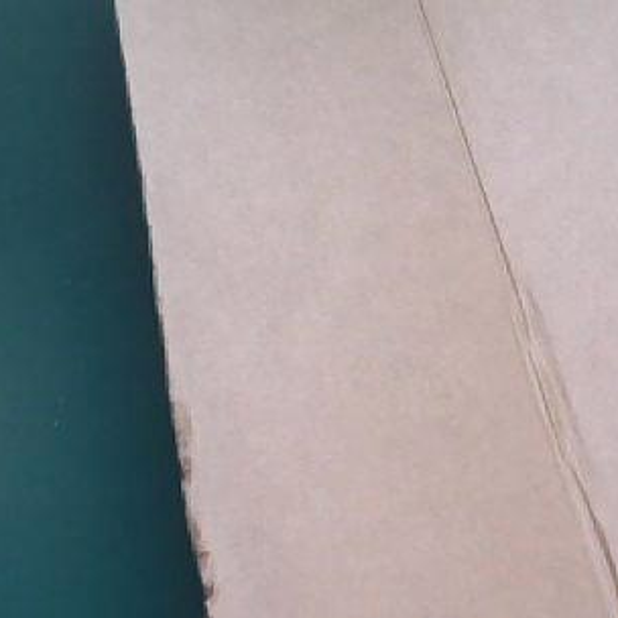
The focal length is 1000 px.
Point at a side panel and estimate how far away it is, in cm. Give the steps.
Pixel: (373, 407)
Edge pixels: (169, 372), (516, 315)
Size in the image = √((516 − 169)² + (372 − 315)²) = 352 px
Physical size ≈ 9.5 cm
Depth = focal length × physical size ÷ size in the image = 1000 × 9.5 ÷ 352 = 27.0 cm
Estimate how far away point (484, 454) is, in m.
0.26
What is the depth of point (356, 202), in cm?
29.2
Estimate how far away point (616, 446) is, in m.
0.26
